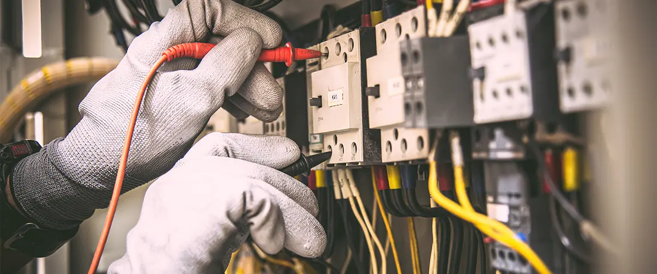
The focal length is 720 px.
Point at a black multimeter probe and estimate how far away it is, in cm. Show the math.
Position in the image: (305, 164)
Opposite edges: (280, 171), (330, 154)
Apparent span = √((330 - 280)² + (171 - 154)²) = 53 px
True span ≈ 3.3 cm
Depth = focal length · true span / apparent span = 720 · 3.3 / 53 = 44.8 cm
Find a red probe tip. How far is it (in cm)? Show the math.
Position in the image: (287, 55)
Opposite edges: (257, 57), (321, 53)
Apparent span = √((321 - 257)² + (57 - 53)²) = 64 px
True span ≈ 4.1 cm
Depth = focal length · true span / apparent span = 720 · 4.1 / 64 = 46.1 cm
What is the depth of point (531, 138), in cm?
33.3
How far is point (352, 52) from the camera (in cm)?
45.0
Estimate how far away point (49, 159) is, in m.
0.475
